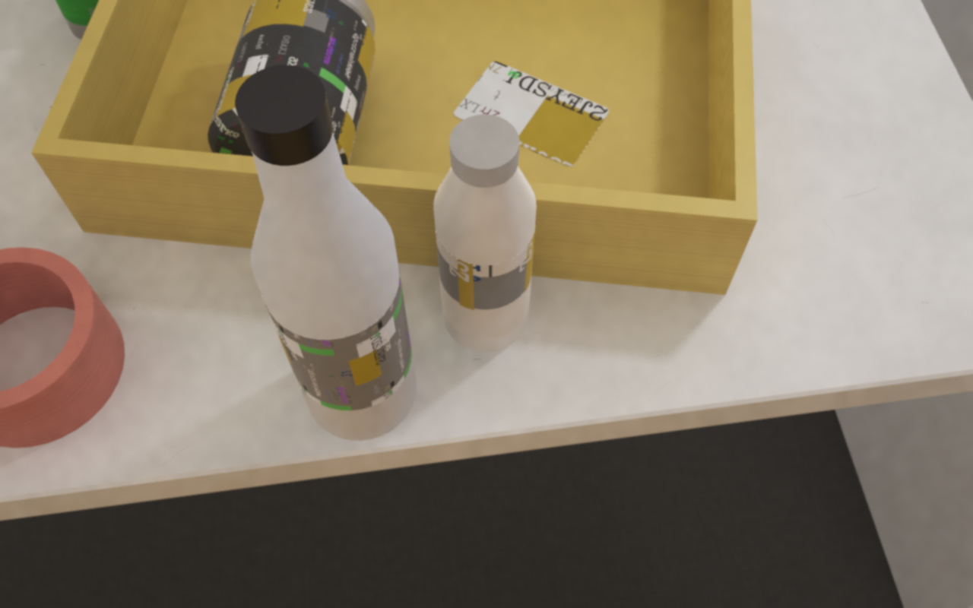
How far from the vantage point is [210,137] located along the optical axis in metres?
0.534

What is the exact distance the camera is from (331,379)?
1.433ft

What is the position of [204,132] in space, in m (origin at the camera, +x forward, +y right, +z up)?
(0.602, -0.179, 0.108)

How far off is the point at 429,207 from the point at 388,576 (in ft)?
3.310

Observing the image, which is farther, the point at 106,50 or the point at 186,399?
the point at 106,50

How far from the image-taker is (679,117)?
607 mm

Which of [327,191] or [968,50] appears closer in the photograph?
[327,191]

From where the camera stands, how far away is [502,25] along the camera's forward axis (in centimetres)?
64.8

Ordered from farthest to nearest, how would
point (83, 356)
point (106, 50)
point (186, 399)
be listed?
point (106, 50), point (186, 399), point (83, 356)

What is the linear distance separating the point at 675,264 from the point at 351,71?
0.215 meters

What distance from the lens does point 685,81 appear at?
0.622 meters

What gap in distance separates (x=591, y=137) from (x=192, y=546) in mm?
1073

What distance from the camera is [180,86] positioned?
621 millimetres

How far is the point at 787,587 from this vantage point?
4.562 ft

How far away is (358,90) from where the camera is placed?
555 millimetres

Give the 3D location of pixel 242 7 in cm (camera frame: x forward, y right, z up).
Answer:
(65.7, -16.8, 20.5)

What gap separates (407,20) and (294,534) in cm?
97.8
